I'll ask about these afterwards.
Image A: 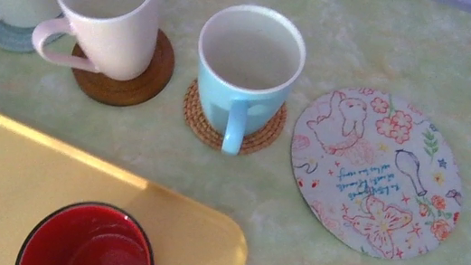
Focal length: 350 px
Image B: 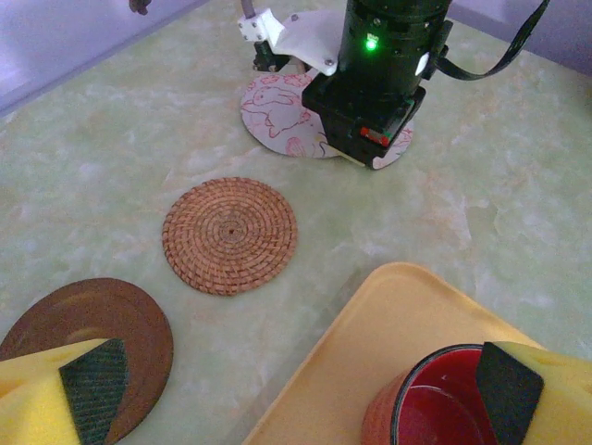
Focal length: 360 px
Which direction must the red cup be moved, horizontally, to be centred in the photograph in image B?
left
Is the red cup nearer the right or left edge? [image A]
left
